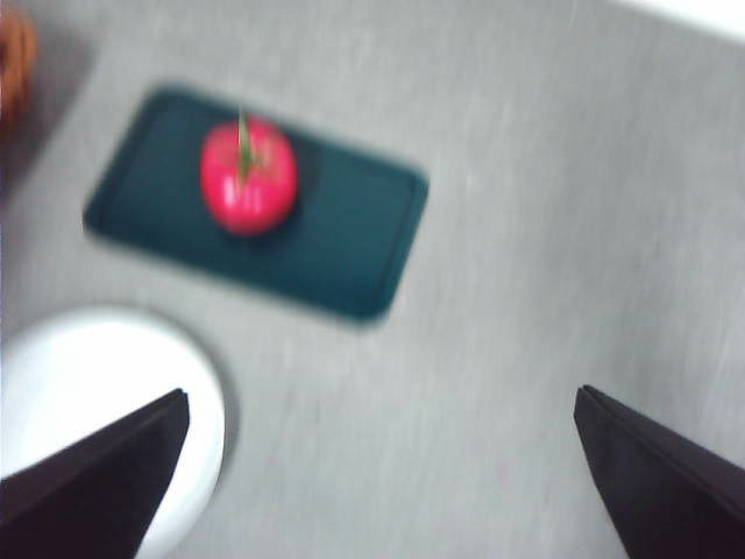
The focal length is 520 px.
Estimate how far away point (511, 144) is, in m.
0.514
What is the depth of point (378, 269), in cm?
46.0
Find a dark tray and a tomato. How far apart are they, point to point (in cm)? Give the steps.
Dark tray: at (338, 253), depth ≈ 46.0 cm
Tomato: at (249, 171), depth ≈ 40.1 cm
Gap in the image plane ≈ 8.6 cm
Depth gap = 46.0 - 40.1 = 5.9 cm
Distance = sqrt(gap in the image plane^2 + depth gap^2) = sqrt(8.6^2 + 5.9^2) = 10.4 cm
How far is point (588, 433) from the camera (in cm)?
11.5
